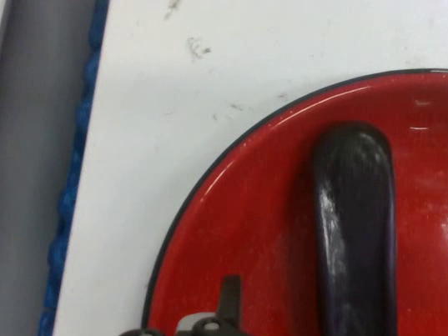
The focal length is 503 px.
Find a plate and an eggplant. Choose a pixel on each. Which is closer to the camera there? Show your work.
Plate: pixel (243, 217), depth ≈ 25.3 cm
Eggplant: pixel (355, 217), depth ≈ 22.9 cm
Depths: 22.9 < 25.3
Answer: eggplant
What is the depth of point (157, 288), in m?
0.234
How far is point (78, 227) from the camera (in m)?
0.268
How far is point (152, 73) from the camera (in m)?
0.291
